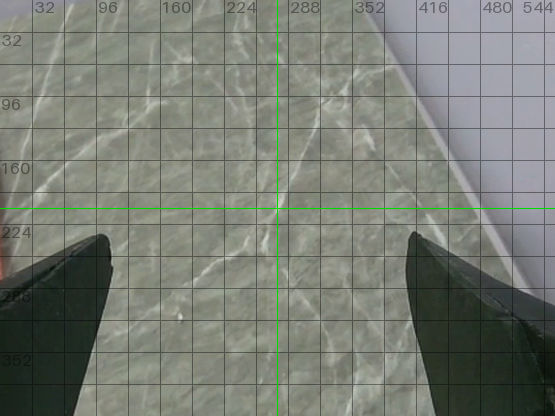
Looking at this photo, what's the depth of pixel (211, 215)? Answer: 0.453 m
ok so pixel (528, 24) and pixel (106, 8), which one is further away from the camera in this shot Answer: Pixel (106, 8)
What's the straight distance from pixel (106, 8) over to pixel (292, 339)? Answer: 0.451 m
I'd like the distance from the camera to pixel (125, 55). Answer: 0.560 m
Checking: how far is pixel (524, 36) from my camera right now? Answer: 0.363 m
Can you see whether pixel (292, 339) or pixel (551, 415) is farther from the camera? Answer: Pixel (292, 339)
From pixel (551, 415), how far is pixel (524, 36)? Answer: 0.357 m
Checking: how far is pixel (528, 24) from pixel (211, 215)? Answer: 0.287 m
